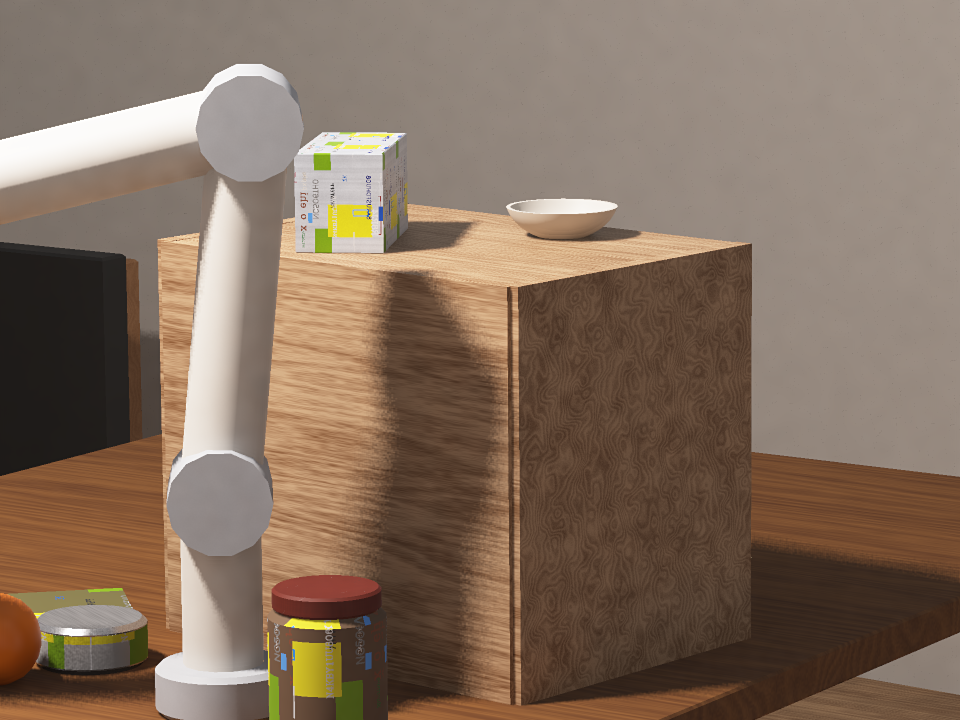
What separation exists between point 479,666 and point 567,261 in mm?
303

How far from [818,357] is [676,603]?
2700 mm

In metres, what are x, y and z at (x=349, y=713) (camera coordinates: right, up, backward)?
(-0.088, -0.239, -2.877)

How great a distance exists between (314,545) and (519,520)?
0.673ft

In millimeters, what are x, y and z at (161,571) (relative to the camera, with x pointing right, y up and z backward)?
(-260, -173, -3477)

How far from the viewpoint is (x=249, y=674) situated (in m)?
2.997

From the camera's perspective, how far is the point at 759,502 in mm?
3724

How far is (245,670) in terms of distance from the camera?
3.008 m

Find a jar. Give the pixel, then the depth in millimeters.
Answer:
(327,649), 2866 millimeters

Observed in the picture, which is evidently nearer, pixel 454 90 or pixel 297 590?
pixel 297 590

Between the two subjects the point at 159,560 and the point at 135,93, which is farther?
the point at 135,93

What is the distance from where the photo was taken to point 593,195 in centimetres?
604.1

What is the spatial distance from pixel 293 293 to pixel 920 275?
268.2 cm

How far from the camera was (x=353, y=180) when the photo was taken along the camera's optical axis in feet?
10.313

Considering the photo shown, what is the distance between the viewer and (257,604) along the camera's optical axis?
301.2 cm

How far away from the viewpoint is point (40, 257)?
5.786 meters

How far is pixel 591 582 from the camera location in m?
3.087

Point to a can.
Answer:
[92,640]

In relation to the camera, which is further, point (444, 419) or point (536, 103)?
point (536, 103)
